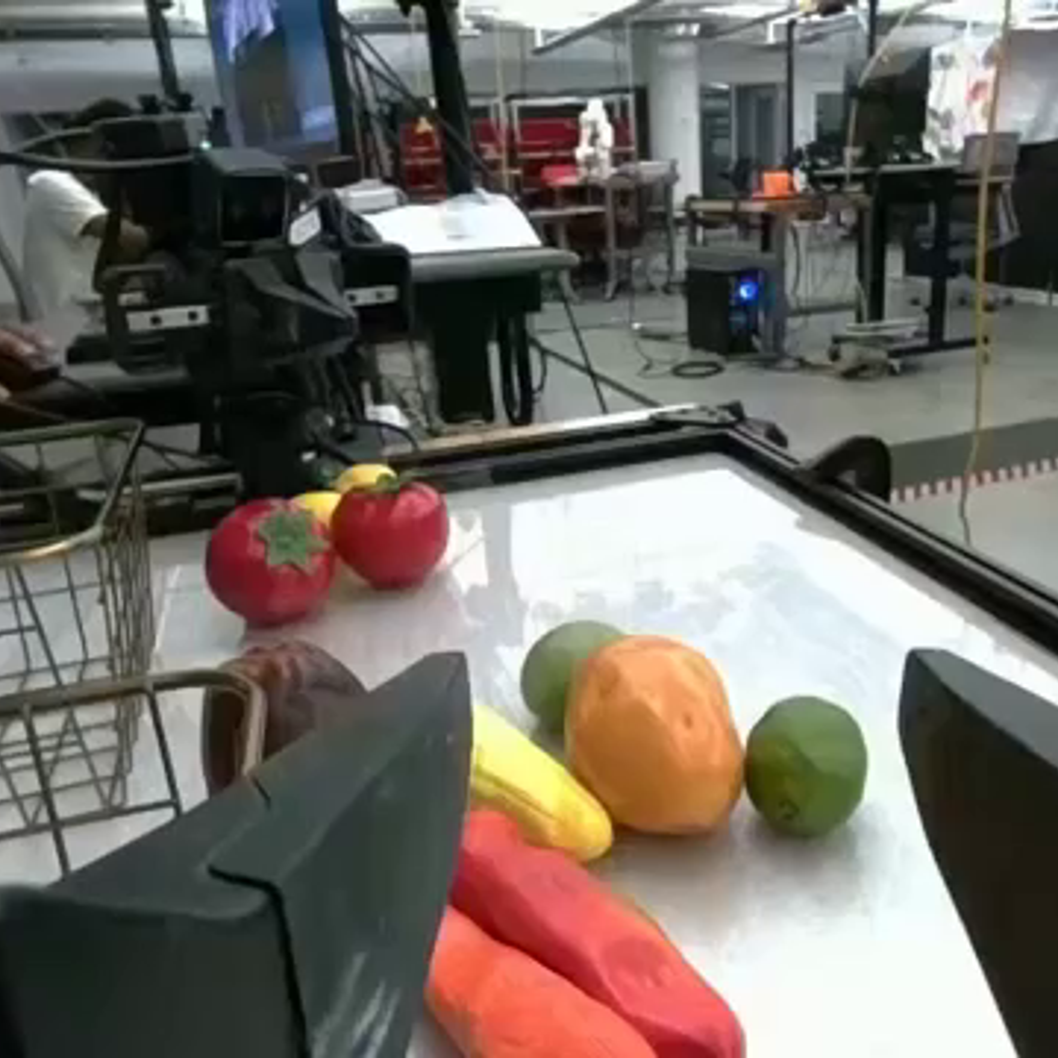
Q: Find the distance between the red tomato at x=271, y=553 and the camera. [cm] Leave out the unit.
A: 51.4
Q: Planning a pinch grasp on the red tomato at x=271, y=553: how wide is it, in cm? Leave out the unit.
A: 6.8
